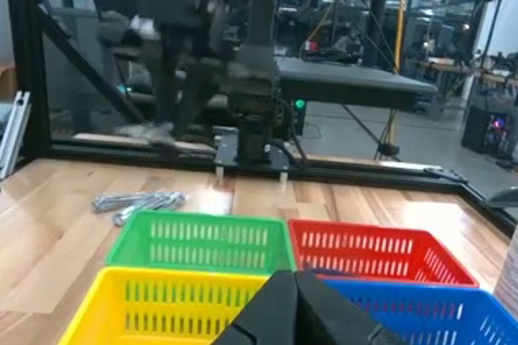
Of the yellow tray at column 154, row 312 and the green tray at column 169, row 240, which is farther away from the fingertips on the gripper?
The green tray
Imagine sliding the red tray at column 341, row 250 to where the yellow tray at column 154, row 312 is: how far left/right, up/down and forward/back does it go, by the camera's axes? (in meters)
0.166 meters left, 0.039 meters down, 0.116 meters back
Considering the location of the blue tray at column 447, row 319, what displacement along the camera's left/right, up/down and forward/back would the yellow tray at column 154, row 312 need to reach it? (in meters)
0.234 meters right, 0.010 meters down, 0.016 meters forward
